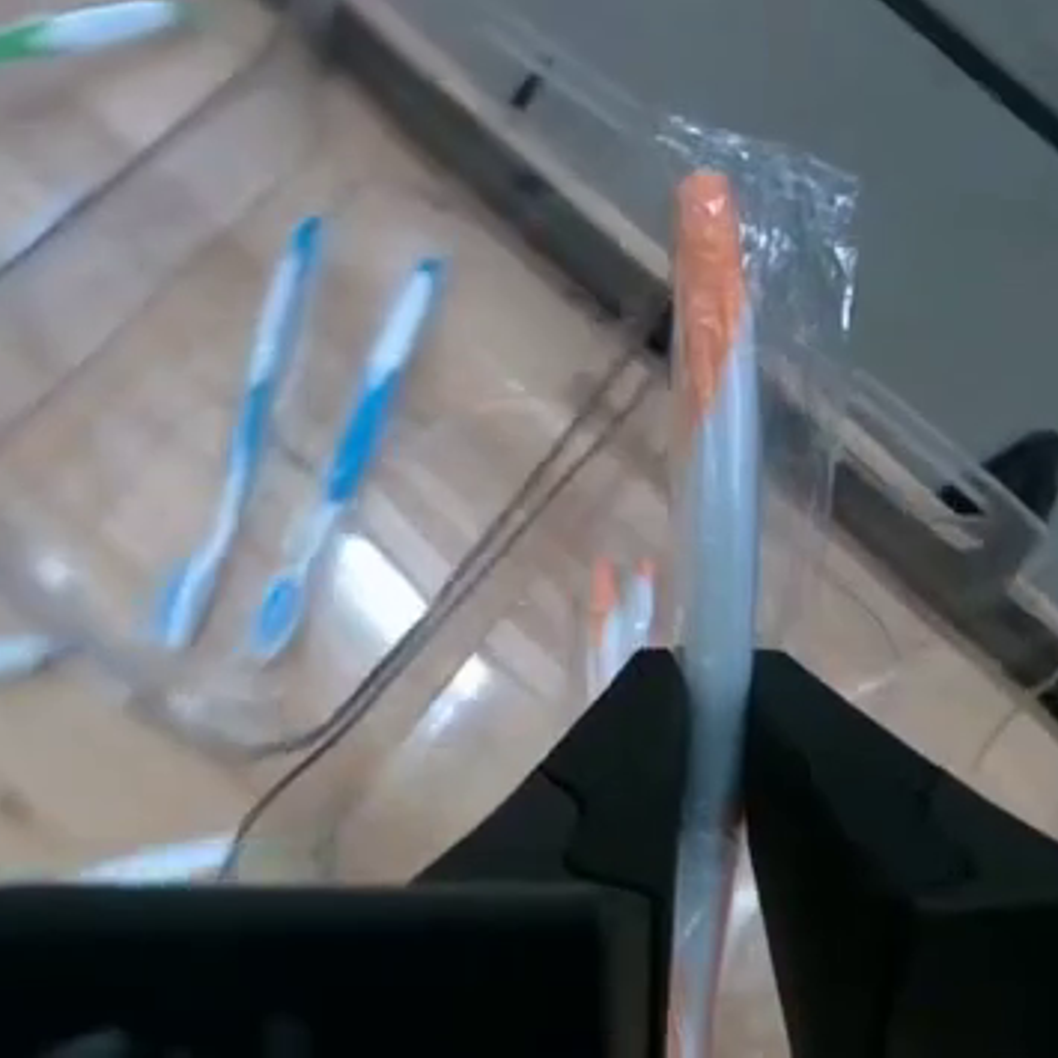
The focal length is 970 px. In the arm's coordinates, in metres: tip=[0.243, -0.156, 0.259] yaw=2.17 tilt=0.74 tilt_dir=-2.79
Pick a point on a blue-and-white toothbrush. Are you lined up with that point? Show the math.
Blue-and-white toothbrush: at (311, 531)
Spot straight below the gripper: (484, 826)
Offset right in the picture ≈ -0.073 m
Offset up in the picture ≈ 0.106 m
Picture right, in the arm's axes = (cos(yaw), sin(yaw)) = (cos(2.17), sin(2.17)) = (-0.564, 0.826)
Picture up, in the arm's axes = (-sin(yaw), cos(yaw)) = (-0.826, -0.564)
Move = offset right × picture right + offset up × picture up = -0.073 × (-0.564, 0.826) + 0.106 × (-0.826, -0.564) = (-0.046, -0.120) m
Goal = tip + move = (0.243, -0.156) + (-0.046, -0.120) = (0.197, -0.276) m
Distance to move = √((-0.046)² + (-0.120)²) = 0.129 m
Lined up (within 0.02 m)? 0.129 ≥ 0.02, so no
